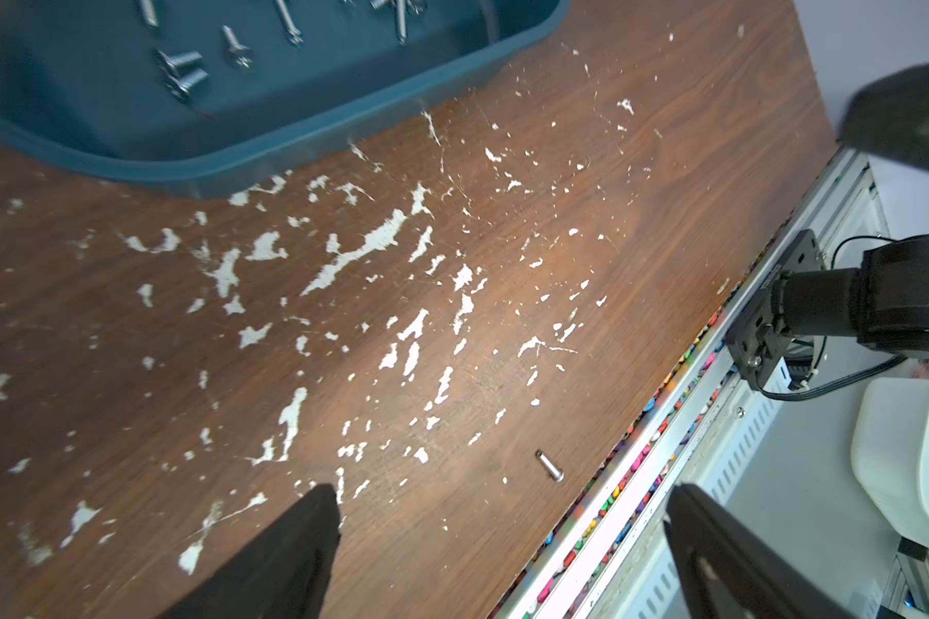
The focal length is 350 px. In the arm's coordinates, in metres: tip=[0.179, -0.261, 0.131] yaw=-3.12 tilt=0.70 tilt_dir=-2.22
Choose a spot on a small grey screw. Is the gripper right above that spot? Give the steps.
Small grey screw: pixel (180, 84)
Where the gripper would land: (404, 410)
Gap right in the image ≈ -0.103 m
Gap up in the image ≈ 0.146 m
Image right, in the arm's axes = (cos(yaw), sin(yaw)) = (cos(-3.12), sin(-3.12)) = (-1.000, -0.022)
Image up, in the arm's axes = (-sin(yaw), cos(yaw)) = (0.022, -1.000)
Move = gap right × image right + gap up × image up = -0.103 × (-1.000, -0.022) + 0.146 × (0.022, -1.000) = (0.106, -0.144) m
Goal = tip + move = (0.179, -0.261) + (0.106, -0.144) = (0.285, -0.405) m
Length of the move = √(0.106² + (-0.144)²) = 0.179 m
Lined up (within 0.02 m)? 0.179 ≥ 0.02, so no
